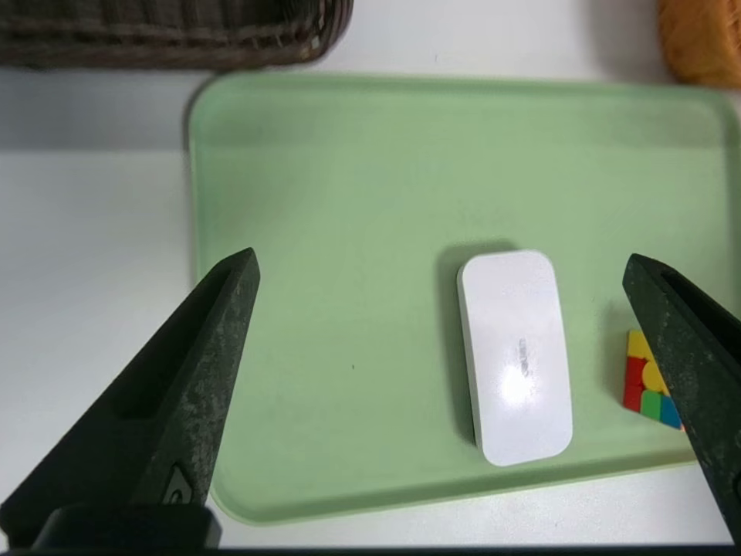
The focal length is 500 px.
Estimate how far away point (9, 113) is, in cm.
28.2
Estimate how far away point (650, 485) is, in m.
0.352
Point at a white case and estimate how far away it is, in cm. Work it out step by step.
Position in the image: (515, 355)
Opposite edges: (503, 251), (529, 462)
Span in the image = √((529 − 503)² + (462 − 251)²) = 213 px
Physical span ≈ 13.1 cm
Depth = focal length × physical span / span in the image = 500 × 13.1 / 213 = 30.8 cm
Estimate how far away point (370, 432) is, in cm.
31.3
